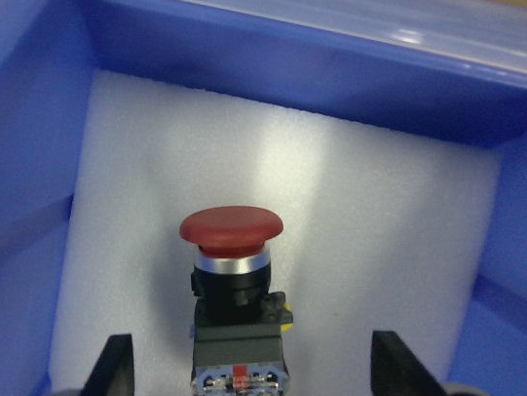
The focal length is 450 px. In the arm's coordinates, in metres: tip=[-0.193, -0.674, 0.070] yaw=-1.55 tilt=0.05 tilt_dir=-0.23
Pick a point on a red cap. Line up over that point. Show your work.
Red cap: pixel (227, 231)
Where the gripper would land: (249, 343)
Gap right in the picture ≈ -0.007 m
Gap up in the picture ≈ 0.041 m
Picture right, in the arm's axes = (cos(yaw), sin(yaw)) = (cos(-1.55), sin(-1.55)) = (0.021, -1.000)
Picture up, in the arm's axes = (-sin(yaw), cos(yaw)) = (1.000, 0.021)
Move = gap right * picture right + gap up * picture up = -0.007 * (0.021, -1.000) + 0.041 * (1.000, 0.021) = (0.041, 0.008) m
Target = tip + move = (-0.193, -0.674) + (0.041, 0.008) = (-0.152, -0.666) m
Distance to move = sqrt(0.041^2 + 0.008^2) = 0.042 m
Lined up before the move (within 0.02 m)? 0.042 >= 0.02, so no
